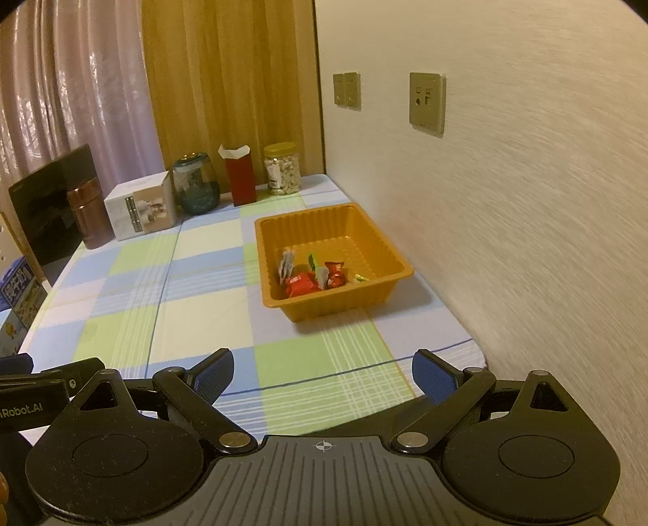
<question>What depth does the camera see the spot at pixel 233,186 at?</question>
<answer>780 mm</answer>
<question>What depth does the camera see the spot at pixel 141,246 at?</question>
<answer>697 mm</answer>
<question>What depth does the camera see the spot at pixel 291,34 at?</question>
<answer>670 mm</answer>
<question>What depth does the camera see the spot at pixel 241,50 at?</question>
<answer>665 mm</answer>
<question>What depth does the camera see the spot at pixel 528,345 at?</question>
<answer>288 mm</answer>
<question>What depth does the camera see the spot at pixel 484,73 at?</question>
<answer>244 mm</answer>
